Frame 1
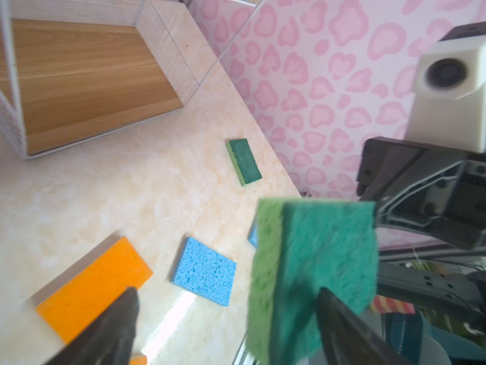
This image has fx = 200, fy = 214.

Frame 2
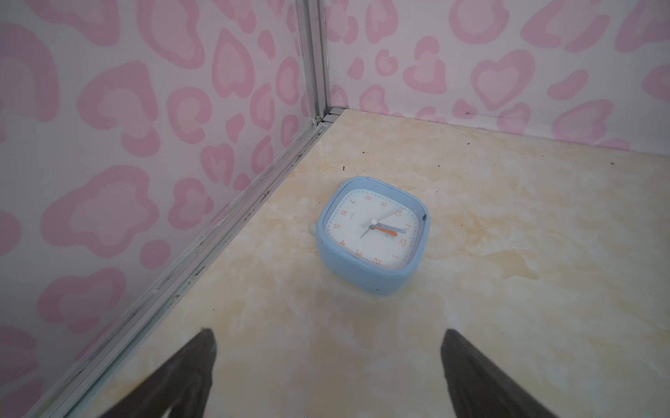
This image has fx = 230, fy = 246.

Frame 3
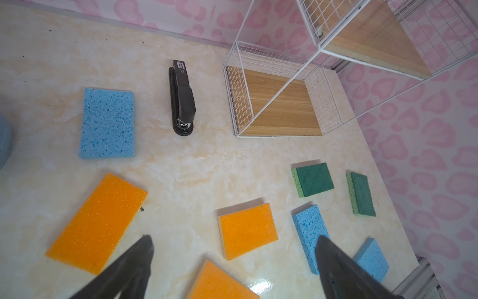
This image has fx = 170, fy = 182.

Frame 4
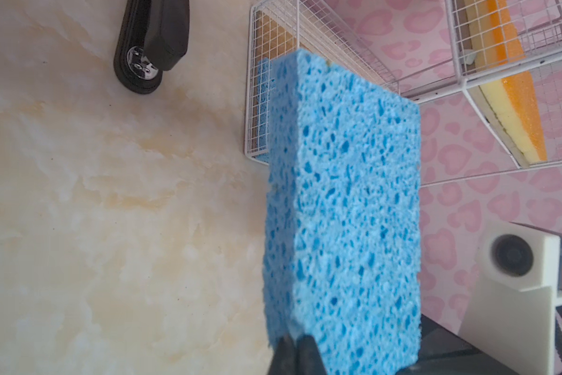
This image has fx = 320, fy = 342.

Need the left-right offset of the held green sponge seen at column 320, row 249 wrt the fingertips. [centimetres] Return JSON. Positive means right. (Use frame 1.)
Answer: {"right_cm": 4.6}
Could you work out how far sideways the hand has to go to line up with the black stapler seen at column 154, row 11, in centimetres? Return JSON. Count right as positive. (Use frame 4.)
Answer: {"right_cm": -11.4}
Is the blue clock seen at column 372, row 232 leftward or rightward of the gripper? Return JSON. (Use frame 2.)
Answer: {"value": "right"}
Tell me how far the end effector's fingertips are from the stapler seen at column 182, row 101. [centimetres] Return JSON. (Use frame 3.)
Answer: {"value_cm": 26.8}
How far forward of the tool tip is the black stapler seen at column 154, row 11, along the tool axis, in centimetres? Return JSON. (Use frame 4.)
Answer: {"value_cm": 23.4}
